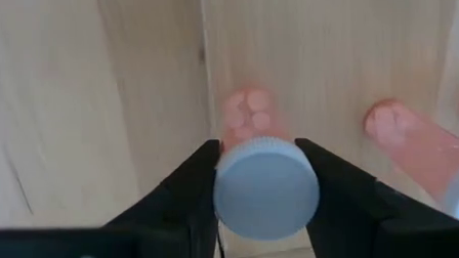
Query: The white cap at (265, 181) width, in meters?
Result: About 0.025m
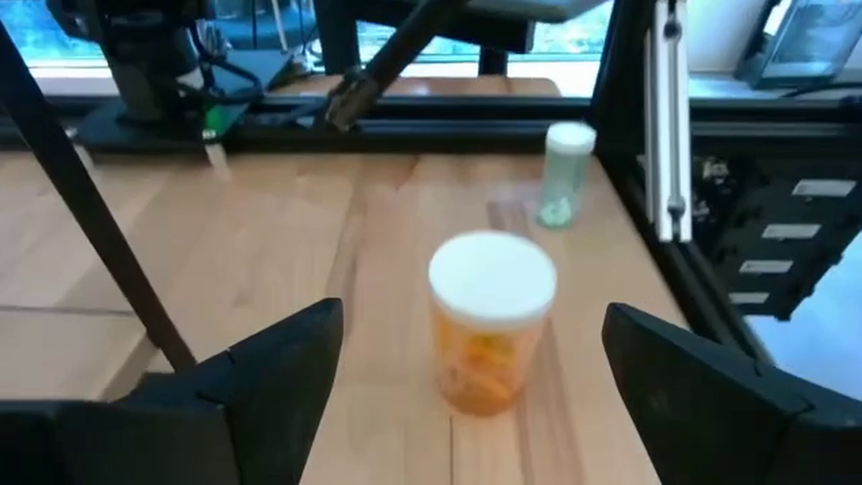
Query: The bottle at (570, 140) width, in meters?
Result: About 0.022m
